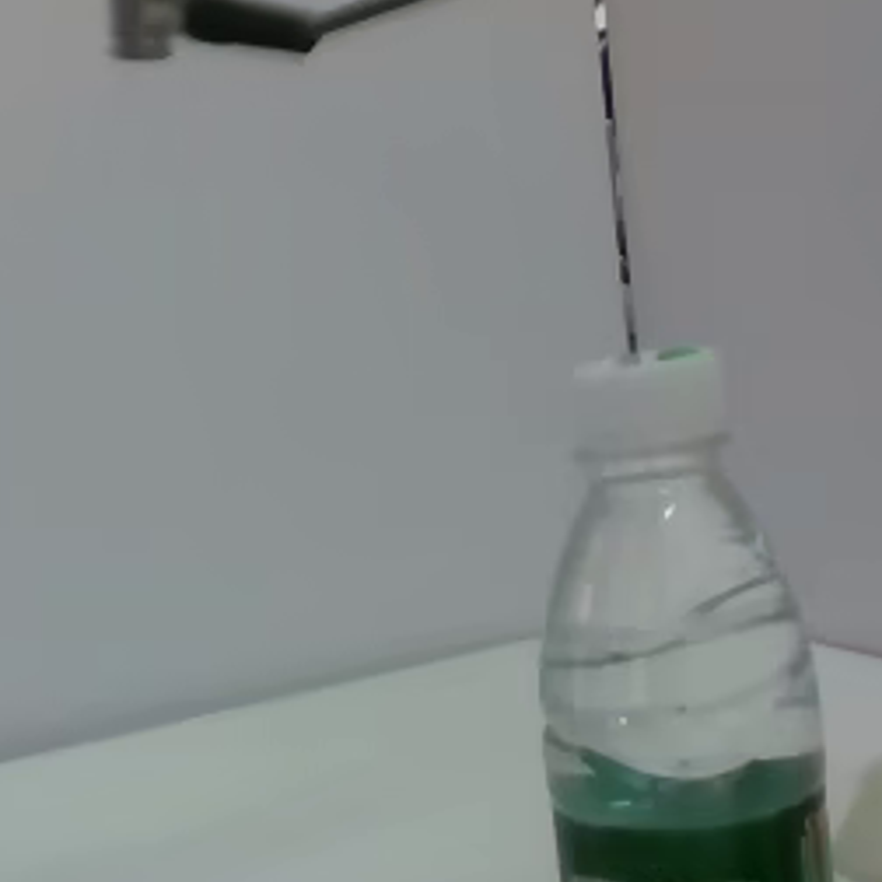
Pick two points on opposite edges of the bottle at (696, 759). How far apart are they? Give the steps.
Real size ≈ 5.7 cm
Endpoints: (547, 772), (819, 750)
Apparent size = √((819 − 547)² + (772 − 750)²) = 273 px
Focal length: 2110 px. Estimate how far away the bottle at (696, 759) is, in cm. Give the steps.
Depth = focal length × real size / apparent size = 2110 × 5.7 / 273 = 44.1 cm
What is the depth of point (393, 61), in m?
0.95
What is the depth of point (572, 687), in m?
0.46
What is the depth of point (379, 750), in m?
0.85
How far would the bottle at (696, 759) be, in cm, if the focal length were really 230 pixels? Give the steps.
Depth = focal length × real size / apparent size = 230 × 5.7 / 273 = 4.8 cm
